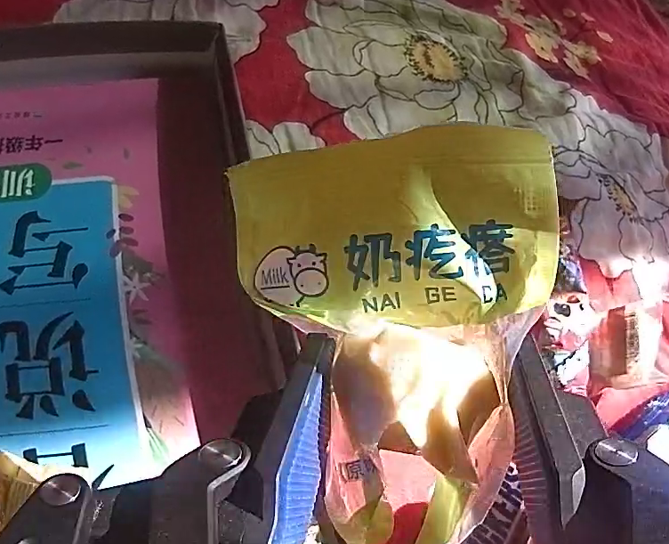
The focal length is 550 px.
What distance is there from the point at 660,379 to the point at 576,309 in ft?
0.250

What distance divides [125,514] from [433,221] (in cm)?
8.0

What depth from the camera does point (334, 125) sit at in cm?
27.1

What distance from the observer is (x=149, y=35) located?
9.59 inches

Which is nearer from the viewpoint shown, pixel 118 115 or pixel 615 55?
pixel 118 115

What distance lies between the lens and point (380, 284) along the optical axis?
113mm

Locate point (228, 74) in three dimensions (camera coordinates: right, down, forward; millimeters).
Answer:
(-52, -90, 241)

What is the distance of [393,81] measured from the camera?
296 mm

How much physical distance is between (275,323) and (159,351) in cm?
4.6

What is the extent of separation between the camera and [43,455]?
0.170 metres

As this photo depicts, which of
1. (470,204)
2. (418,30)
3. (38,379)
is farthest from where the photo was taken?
(418,30)

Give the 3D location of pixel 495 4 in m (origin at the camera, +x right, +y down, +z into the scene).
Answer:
(0.121, -0.206, 0.374)

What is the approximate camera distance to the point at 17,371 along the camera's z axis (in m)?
0.180

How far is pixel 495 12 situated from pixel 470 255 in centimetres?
33.3

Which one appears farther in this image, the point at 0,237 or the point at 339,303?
the point at 0,237

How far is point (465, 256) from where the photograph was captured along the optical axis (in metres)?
0.109

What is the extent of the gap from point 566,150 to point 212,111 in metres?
0.191

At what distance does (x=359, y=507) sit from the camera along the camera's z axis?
106 millimetres

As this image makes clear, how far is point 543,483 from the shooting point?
77 millimetres

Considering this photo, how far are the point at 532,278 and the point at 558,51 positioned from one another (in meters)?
0.316

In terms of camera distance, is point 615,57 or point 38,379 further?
point 615,57

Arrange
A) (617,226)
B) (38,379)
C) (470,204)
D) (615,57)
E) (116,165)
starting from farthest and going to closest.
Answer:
(615,57), (617,226), (116,165), (38,379), (470,204)

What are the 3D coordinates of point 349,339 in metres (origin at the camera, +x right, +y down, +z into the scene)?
(0.003, 0.014, 0.114)
